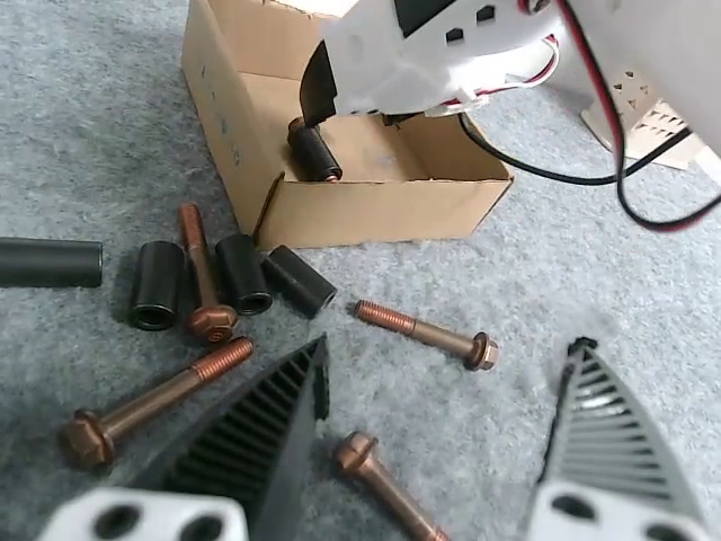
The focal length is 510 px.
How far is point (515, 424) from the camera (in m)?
0.249
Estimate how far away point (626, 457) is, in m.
0.085
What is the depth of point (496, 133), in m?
0.449
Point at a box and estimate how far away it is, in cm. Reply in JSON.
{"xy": [361, 214], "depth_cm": 25.8}
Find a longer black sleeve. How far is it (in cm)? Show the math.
Location: (44, 260)
Edge pixels: (50, 288), (51, 240)
Apparent span = √((51 - 50)² + (288 - 240)²) = 48 px
Physical span ≈ 1.8 cm
Distance = focal length × physical span / apparent span = 510 × 1.8 / 48 = 19.1 cm
